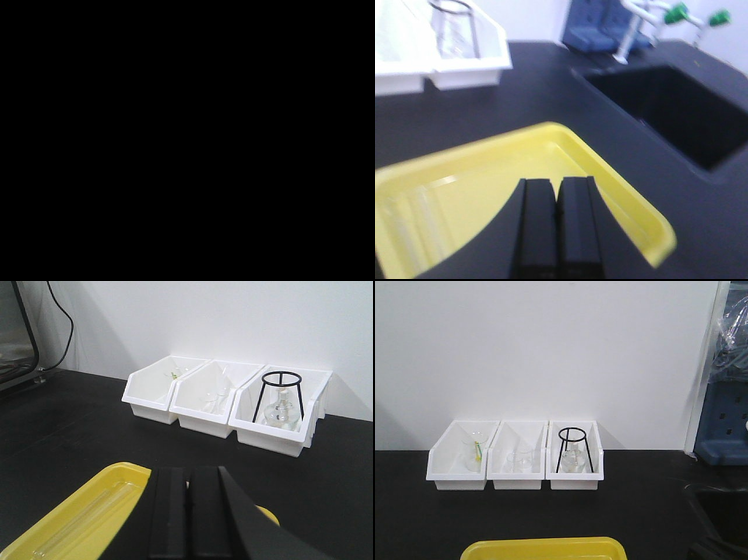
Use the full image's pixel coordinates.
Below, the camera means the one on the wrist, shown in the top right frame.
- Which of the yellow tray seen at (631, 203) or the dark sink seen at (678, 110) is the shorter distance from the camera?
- The yellow tray seen at (631, 203) and the dark sink seen at (678, 110) differ in depth, and the closer of them is the yellow tray.
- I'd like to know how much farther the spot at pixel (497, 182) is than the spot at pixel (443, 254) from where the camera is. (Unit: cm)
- The additional distance from the camera to the spot at pixel (497, 182), beyond the spot at pixel (443, 254), is 9.9 cm.
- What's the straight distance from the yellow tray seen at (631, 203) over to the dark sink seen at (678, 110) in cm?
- distance from the yellow tray seen at (631, 203) to the dark sink seen at (678, 110) is roughly 76.4 cm
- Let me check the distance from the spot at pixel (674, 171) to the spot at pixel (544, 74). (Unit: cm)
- Going straight from the spot at pixel (674, 171) to the spot at pixel (544, 74) covers 38.7 cm.
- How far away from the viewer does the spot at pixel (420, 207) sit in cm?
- The depth of the spot at pixel (420, 207) is 35.7 cm.
